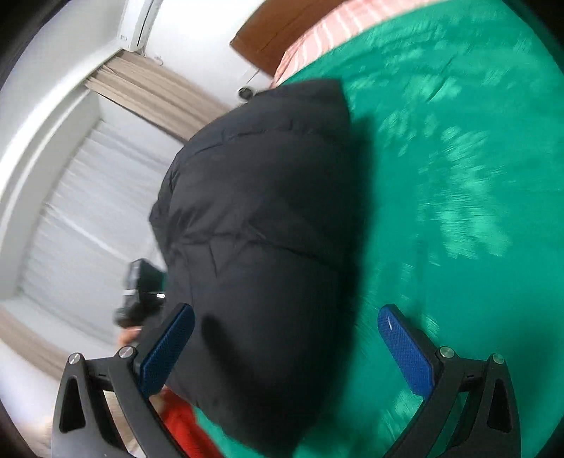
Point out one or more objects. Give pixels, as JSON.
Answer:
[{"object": "jacket", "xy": [264, 225]}, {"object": "wooden headboard", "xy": [267, 35]}]

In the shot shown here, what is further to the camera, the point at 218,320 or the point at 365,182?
the point at 365,182

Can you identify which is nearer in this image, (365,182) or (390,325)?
(390,325)

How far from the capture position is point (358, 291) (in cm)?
13.0

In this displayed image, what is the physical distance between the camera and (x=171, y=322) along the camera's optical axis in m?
0.09

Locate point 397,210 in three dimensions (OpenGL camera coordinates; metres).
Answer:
(0.077, 0.021, -0.131)

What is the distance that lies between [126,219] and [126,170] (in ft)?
2.13

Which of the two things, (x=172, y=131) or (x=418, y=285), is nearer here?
(x=418, y=285)

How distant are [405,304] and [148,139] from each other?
2.90m

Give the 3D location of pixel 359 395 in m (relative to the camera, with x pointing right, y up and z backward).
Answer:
(0.042, -0.087, -0.092)

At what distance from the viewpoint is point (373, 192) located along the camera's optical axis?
15.6 centimetres

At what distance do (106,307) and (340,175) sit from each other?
3.06 metres

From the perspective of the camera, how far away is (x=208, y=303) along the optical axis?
0.391 ft

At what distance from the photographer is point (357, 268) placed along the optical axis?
5.48 inches

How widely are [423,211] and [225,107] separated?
2543 millimetres

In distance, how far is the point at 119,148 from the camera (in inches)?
78.15

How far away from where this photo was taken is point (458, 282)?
0.08 metres

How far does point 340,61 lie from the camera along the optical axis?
1.328 feet
